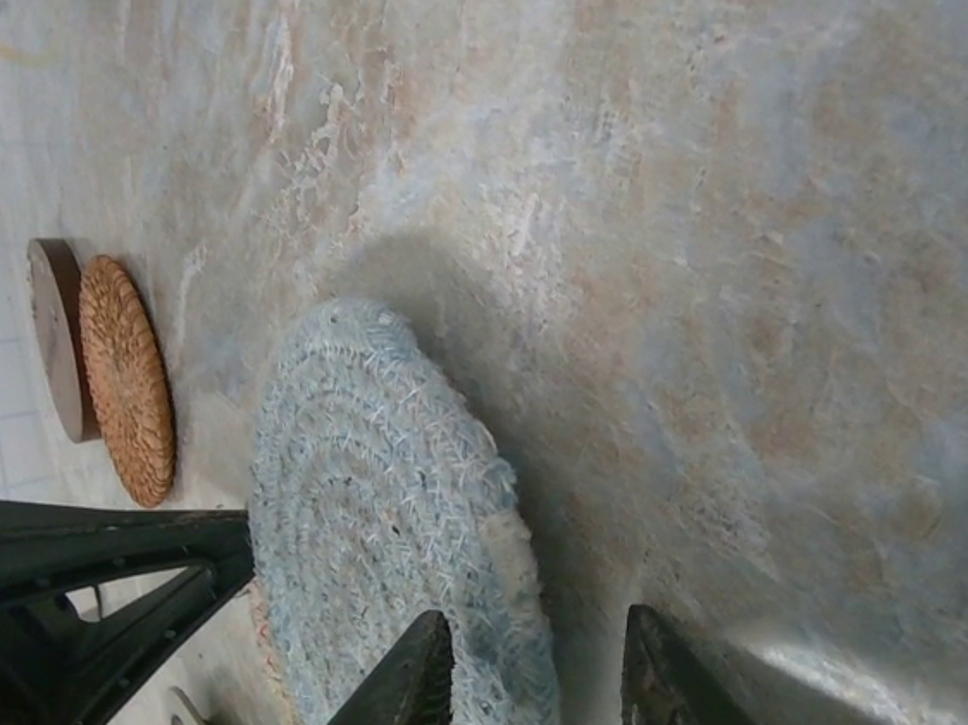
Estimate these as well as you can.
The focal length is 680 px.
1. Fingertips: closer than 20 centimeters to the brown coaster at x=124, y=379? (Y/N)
N
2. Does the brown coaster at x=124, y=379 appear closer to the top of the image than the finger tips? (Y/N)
Y
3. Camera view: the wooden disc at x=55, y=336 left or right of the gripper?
left
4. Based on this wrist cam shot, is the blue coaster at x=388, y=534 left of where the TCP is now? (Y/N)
Y
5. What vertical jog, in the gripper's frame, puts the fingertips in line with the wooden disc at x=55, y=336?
5.1 centimeters down
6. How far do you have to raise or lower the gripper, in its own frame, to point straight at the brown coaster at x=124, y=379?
4.2 centimeters down
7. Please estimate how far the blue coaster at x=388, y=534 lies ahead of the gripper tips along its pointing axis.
2.4 centimeters
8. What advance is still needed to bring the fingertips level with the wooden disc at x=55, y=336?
25.4 centimeters
